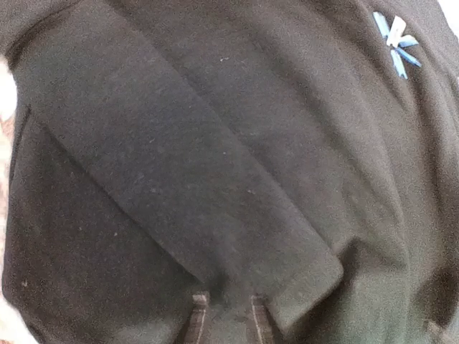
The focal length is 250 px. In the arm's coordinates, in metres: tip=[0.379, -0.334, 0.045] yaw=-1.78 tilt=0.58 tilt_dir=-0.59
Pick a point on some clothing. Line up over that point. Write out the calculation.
Clothing: at (237, 150)
Spot straight below the gripper: (218, 285)
Gap right in the picture ≈ 0.011 m
Gap up in the picture ≈ 0.069 m
Picture right, in the arm's axes = (cos(yaw), sin(yaw)) = (cos(-1.78), sin(-1.78)) = (-0.208, -0.978)
Picture up, in the arm's axes = (-sin(yaw), cos(yaw)) = (0.978, -0.208)
Move = gap right * picture right + gap up * picture up = 0.011 * (-0.208, -0.978) + 0.069 * (0.978, -0.208) = (0.065, -0.025) m
Target = tip + move = (0.379, -0.334) + (0.065, -0.025) = (0.444, -0.359) m
Length of the move = sqrt(0.065^2 + (-0.025)^2) = 0.070 m
Lined up before the move (within 0.02 m)? 0.070 >= 0.02, so no
